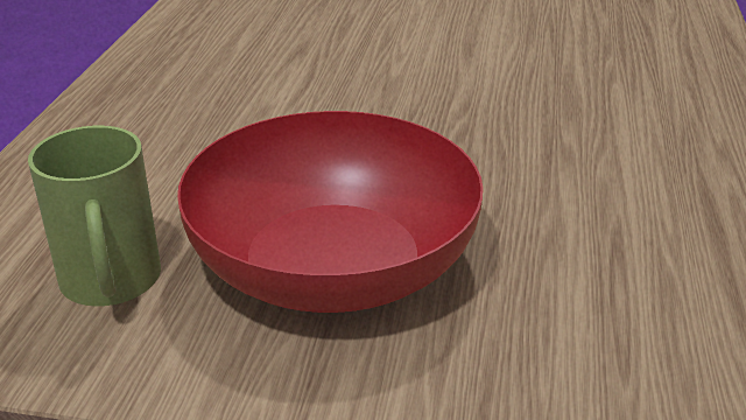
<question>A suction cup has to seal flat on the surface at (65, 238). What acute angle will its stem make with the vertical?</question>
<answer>90 deg.</answer>
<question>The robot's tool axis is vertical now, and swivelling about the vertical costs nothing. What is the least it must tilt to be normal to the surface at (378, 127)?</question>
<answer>84 deg.</answer>
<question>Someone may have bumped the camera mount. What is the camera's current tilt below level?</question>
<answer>34 deg.</answer>
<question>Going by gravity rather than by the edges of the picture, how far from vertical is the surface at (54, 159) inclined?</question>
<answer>0 deg.</answer>
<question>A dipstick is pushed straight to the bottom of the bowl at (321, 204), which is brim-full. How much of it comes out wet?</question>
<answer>0.07 meters.</answer>
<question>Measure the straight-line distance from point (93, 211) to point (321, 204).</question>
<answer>0.22 meters.</answer>
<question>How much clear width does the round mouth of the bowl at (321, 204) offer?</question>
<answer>0.23 meters.</answer>
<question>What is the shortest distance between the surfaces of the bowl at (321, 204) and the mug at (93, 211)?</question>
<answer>0.02 meters.</answer>
